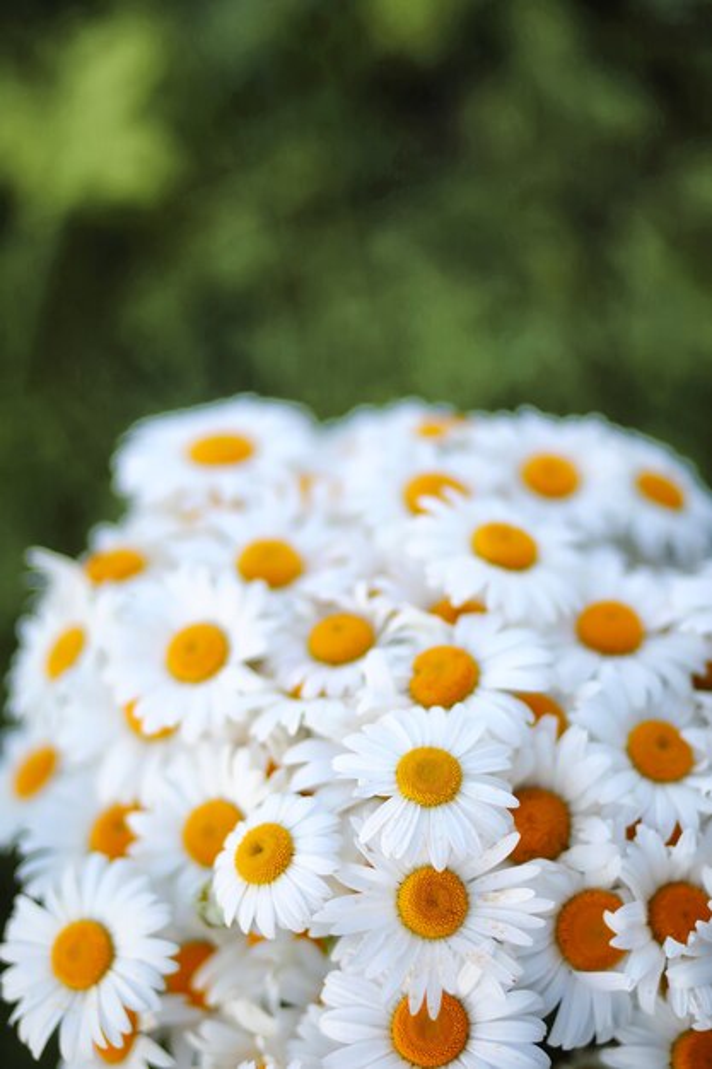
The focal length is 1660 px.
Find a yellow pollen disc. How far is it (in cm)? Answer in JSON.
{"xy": [588, 931], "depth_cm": 39.2}
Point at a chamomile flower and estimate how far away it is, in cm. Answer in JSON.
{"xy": [429, 784], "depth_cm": 39.2}
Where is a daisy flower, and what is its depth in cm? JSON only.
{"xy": [577, 960], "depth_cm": 39.1}
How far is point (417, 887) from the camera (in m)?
0.386
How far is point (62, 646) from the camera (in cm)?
50.1
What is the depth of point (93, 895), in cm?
42.4
